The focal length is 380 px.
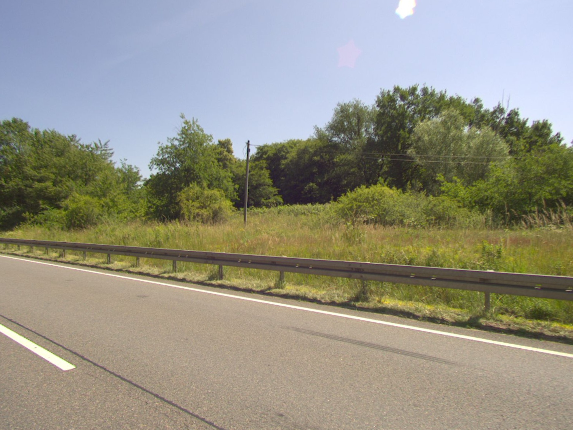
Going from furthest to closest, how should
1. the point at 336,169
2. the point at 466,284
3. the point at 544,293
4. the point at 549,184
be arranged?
the point at 336,169, the point at 549,184, the point at 466,284, the point at 544,293

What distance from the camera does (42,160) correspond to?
37542 mm

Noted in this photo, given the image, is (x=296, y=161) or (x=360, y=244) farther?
(x=296, y=161)

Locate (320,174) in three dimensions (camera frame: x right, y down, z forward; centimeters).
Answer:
(434, -520, 5062)

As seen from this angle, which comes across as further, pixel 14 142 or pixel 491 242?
pixel 14 142

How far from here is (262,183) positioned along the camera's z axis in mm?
43756

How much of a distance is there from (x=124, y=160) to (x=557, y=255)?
35.9 metres

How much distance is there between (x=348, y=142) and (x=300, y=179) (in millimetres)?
7426

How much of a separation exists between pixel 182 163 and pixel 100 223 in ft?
26.2

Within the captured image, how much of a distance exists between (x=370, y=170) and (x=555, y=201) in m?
22.9

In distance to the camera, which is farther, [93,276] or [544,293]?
[93,276]

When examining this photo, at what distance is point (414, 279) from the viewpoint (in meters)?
6.27

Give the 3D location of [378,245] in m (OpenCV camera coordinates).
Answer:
(2.60, 0.84, 11.06)

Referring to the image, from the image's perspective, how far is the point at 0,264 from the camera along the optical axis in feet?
44.4

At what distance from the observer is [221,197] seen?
2743 centimetres

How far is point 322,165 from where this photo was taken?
51.6 meters

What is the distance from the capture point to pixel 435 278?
608 cm

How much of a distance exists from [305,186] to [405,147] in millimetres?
12534

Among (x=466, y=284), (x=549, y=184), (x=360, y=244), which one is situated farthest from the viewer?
(x=549, y=184)

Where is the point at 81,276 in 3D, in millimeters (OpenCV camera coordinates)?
(-5761, 1663, 10265)

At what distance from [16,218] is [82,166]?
748 cm

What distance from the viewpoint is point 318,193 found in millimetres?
46538

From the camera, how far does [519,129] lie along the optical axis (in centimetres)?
4582
